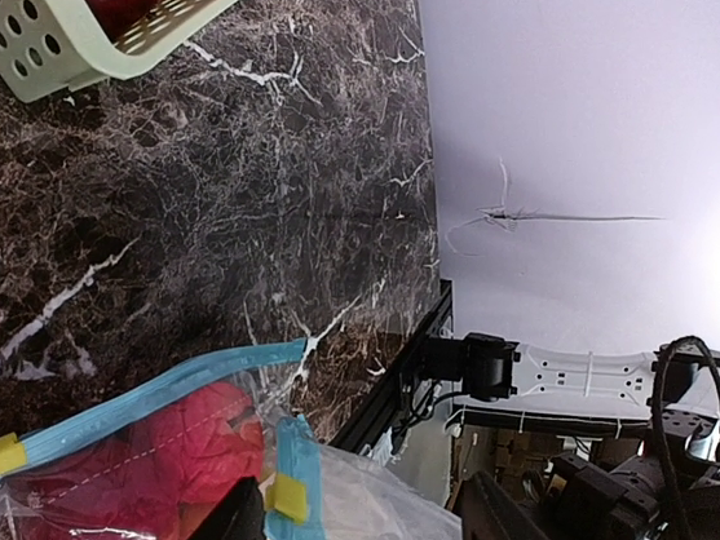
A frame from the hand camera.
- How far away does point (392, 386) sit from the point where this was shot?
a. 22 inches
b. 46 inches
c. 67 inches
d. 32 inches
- a
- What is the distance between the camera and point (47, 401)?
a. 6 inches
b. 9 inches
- a
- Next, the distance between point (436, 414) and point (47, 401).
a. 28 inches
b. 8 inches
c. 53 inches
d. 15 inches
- a
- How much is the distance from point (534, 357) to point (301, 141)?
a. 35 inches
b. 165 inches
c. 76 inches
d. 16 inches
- d
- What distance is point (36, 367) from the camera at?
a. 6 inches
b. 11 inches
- a
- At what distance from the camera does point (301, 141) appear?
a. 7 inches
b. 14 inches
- b
